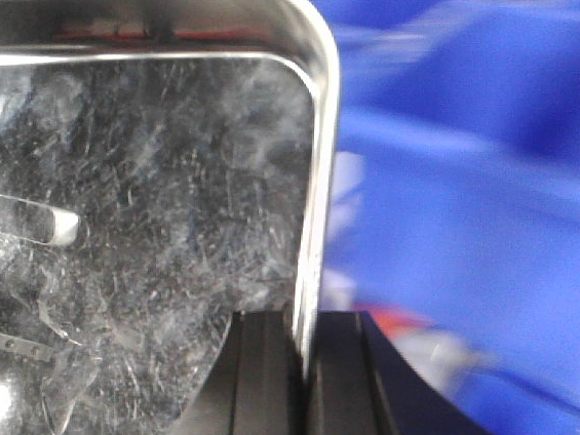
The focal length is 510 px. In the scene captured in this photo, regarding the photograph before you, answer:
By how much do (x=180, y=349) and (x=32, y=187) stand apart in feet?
0.232

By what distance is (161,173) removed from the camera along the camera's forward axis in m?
0.154

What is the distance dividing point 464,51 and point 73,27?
47.4 cm

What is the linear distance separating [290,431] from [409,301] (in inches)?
12.79

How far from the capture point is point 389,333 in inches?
16.34

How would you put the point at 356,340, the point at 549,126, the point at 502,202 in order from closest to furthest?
the point at 356,340
the point at 502,202
the point at 549,126

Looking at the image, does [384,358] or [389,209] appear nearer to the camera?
[384,358]

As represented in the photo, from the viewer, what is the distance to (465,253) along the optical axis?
1.080ft

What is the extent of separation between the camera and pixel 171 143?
0.154 m

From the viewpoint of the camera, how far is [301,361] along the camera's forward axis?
102 mm

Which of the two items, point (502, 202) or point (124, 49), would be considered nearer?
point (124, 49)

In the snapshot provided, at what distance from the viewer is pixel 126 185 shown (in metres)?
0.156

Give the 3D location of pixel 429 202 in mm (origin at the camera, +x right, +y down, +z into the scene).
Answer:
(86, -9, 312)

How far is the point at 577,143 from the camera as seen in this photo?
560 mm

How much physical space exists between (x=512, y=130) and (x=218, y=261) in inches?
21.27

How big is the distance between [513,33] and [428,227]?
308 mm

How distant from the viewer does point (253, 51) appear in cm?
16.0

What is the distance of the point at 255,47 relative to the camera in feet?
0.525

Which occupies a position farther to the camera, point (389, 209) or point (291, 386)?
point (389, 209)

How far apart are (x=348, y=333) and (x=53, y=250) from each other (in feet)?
0.333

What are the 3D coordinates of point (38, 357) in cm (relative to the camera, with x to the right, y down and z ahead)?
(-7.6, 4.2, 15.5)

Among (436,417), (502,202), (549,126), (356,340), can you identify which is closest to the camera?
(436,417)

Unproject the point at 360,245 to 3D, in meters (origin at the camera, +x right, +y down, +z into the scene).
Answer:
(0.054, 0.021, 0.381)
